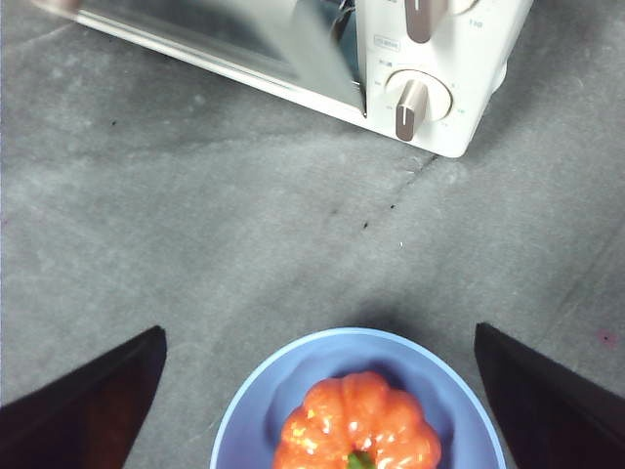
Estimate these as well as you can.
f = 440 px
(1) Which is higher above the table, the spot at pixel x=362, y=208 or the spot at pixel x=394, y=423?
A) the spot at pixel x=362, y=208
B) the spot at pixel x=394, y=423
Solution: B
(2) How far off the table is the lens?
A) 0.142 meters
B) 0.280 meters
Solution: B
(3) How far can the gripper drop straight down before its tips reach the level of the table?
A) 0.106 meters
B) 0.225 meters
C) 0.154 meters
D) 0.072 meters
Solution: C
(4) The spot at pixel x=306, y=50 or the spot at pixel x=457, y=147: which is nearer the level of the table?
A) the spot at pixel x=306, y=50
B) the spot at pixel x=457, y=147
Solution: B
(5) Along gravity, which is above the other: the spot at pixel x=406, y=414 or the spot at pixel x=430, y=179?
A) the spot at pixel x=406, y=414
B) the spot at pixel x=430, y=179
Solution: A
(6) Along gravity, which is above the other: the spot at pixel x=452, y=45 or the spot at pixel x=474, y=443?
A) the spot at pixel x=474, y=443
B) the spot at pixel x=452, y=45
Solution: B
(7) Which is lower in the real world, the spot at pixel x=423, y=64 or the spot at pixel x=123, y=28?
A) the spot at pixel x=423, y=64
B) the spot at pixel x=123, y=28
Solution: B
